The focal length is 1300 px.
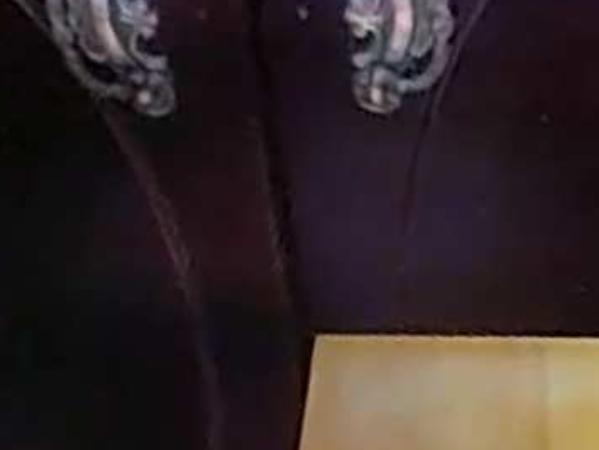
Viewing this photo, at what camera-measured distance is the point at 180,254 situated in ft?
1.927

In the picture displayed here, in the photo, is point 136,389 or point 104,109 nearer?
point 104,109

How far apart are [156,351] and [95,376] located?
31mm

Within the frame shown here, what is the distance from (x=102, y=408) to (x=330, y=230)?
142mm

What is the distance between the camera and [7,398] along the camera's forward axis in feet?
2.013

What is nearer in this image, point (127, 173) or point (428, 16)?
point (428, 16)

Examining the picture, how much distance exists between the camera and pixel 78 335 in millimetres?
605

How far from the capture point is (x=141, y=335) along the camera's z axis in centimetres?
60.5

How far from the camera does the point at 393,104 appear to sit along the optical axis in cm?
53.4

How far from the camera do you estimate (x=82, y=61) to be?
53.6cm

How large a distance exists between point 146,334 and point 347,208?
115mm

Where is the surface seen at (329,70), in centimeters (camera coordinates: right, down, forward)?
(1.2, -6.3, 52.9)

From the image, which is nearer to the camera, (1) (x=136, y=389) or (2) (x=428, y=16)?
(2) (x=428, y=16)

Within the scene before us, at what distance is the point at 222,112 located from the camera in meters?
0.548

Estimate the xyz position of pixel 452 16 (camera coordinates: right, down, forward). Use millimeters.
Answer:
(60, -81, 507)

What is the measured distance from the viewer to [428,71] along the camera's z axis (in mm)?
523

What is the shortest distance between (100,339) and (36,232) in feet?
0.194

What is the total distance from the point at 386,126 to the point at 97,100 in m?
0.120

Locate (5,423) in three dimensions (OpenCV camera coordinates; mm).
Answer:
(-137, 94, 616)

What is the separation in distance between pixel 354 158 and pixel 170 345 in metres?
0.131

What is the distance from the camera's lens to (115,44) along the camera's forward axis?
530 mm
